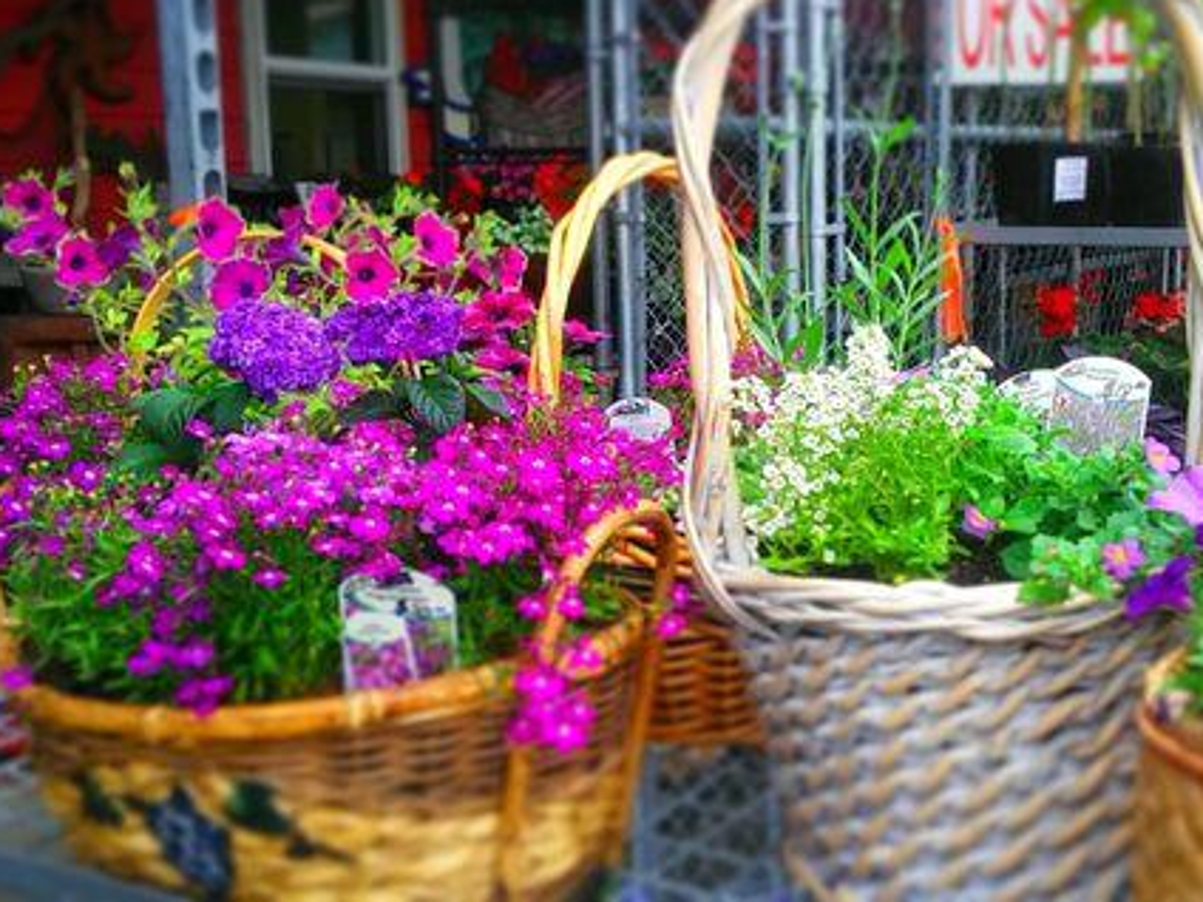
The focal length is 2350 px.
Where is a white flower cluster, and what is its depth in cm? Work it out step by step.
Pixel: (841, 418)
Opposite edges: (744, 514), (977, 350)
Apparent size = sqrt((977 - 744)**2 + (514 - 350)**2) = 285 px
Actual size ~ 17.5 cm
Depth = focal length * actual size / apparent size = 2350 * 17.5 / 285 = 144.3 cm
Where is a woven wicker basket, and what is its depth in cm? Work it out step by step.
Pixel: (707, 642)
Opposite edges: (588, 182), (707, 744)
Apparent size = sqrt((707 - 588)**2 + (744 - 182)**2) = 574 px
Actual size ~ 35.2 cm
Depth = focal length * actual size / apparent size = 2350 * 35.2 / 574 = 144.1 cm
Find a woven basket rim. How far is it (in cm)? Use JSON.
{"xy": [276, 710], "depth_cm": 117.6}
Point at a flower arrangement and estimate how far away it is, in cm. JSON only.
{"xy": [296, 455], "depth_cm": 131.4}
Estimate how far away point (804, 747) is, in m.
1.266
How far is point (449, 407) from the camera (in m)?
1.464
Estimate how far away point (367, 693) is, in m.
1.186
